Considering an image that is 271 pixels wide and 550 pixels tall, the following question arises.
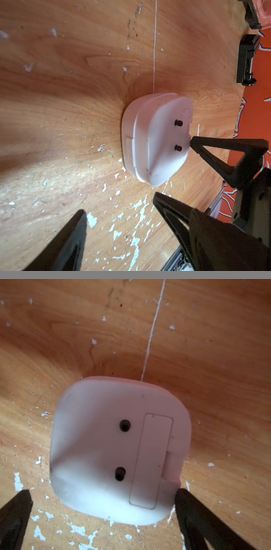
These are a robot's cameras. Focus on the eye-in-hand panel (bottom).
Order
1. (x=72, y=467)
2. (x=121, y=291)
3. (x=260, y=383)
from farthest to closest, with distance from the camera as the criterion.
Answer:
(x=260, y=383) → (x=121, y=291) → (x=72, y=467)

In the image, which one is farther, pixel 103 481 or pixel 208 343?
pixel 208 343

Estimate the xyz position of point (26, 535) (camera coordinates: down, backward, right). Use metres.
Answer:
(0.121, -0.144, -0.117)

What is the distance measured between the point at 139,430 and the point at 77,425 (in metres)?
0.040

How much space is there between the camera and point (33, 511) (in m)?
0.141

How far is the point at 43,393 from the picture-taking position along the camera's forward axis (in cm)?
12.6

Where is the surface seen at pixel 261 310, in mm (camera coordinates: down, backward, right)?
(-72, -135, 92)

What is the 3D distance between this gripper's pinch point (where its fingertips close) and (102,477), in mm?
11

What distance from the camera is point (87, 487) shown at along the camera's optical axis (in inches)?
3.81

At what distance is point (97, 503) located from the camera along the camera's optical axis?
0.323ft

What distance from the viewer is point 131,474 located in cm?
9.8

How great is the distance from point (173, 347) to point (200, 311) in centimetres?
3.1

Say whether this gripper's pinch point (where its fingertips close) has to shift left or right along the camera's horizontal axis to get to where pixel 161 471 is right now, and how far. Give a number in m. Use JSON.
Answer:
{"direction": "right", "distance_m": 0.034}

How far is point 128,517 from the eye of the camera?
3.98 inches

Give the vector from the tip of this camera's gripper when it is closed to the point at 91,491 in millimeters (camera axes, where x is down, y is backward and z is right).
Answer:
(-1, -3, -10)

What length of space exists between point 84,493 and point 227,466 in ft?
0.401

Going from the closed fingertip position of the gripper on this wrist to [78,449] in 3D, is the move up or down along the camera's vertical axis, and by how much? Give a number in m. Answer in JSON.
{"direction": "up", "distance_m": 0.028}

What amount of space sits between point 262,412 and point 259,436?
0.060ft

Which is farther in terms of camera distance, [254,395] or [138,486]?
[254,395]

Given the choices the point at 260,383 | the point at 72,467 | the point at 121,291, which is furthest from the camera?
the point at 260,383

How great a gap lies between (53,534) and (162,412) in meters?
0.163

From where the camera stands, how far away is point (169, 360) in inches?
5.25

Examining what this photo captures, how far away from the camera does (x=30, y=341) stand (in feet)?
0.390

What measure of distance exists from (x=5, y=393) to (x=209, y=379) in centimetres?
18.2

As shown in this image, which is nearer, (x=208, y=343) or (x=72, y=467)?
(x=72, y=467)

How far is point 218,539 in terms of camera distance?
0.236ft

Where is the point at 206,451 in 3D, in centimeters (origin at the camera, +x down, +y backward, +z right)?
(3.0, -14.7, 5.9)
